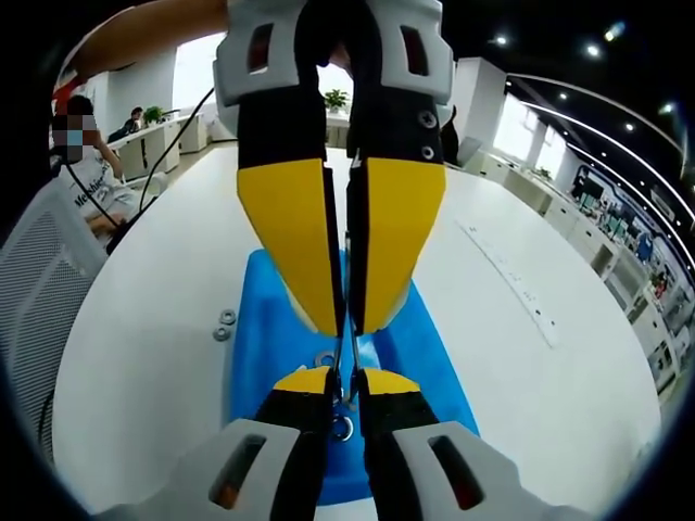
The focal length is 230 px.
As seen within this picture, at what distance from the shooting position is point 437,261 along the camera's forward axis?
11.30 inches

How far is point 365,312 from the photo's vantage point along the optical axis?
0.201 ft

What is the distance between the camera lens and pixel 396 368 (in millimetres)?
161

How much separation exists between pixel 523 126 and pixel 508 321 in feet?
18.35

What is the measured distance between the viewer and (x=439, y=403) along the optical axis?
113 millimetres

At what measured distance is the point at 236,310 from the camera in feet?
0.59

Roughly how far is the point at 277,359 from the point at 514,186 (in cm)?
323.0

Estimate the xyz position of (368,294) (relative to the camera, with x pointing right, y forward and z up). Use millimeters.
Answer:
(5, 60, -8)

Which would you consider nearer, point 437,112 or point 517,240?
point 437,112

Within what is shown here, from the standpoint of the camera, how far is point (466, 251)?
0.32 meters

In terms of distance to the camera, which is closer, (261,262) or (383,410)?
(383,410)

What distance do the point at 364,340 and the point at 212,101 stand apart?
189.79 inches

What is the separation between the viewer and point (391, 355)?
0.557 feet

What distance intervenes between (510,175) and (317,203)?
3199 millimetres

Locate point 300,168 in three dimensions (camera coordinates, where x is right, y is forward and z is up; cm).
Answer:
(-1.1, 4.8, 2.2)

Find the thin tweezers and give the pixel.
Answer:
(355,350)

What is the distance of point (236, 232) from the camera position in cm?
26.5

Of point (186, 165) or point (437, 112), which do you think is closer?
point (437, 112)
